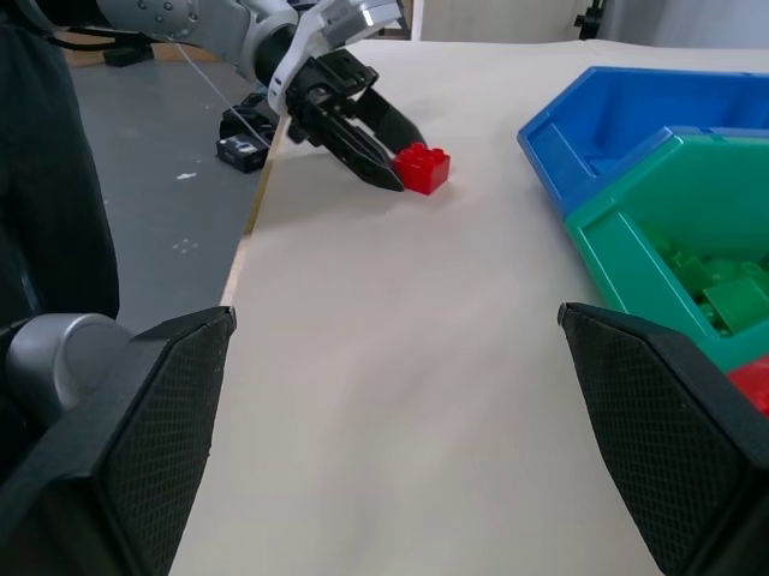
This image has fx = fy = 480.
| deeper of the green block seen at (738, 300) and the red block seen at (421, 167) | The red block. |
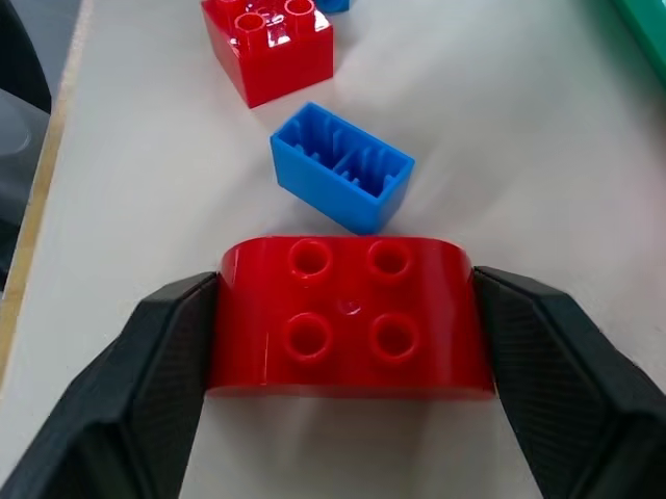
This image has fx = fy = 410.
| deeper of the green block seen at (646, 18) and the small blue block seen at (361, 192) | The green block. |
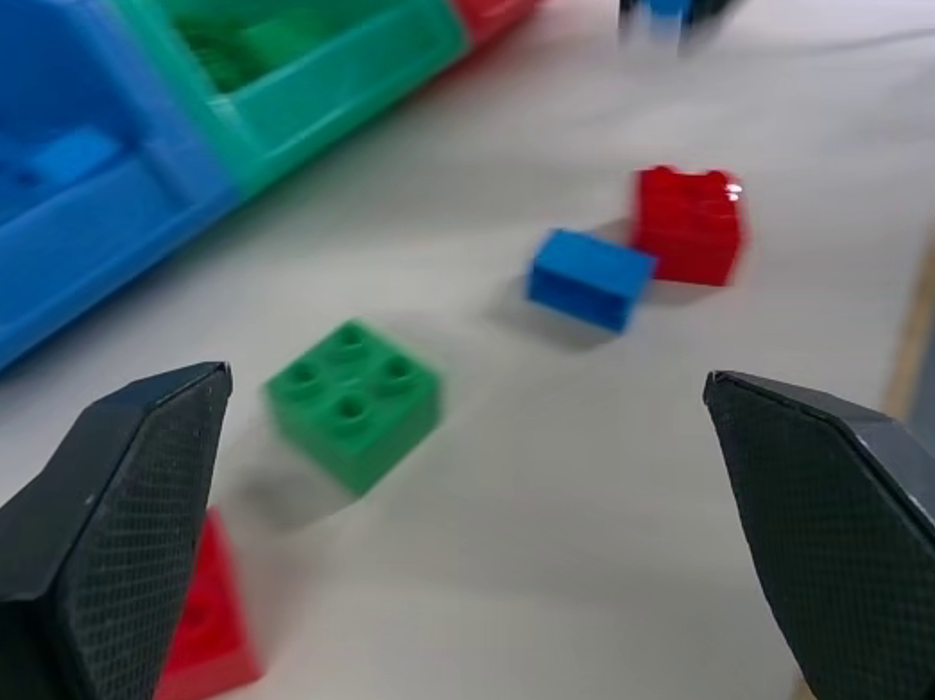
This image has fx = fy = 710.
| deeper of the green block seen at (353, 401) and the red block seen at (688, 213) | The red block. |
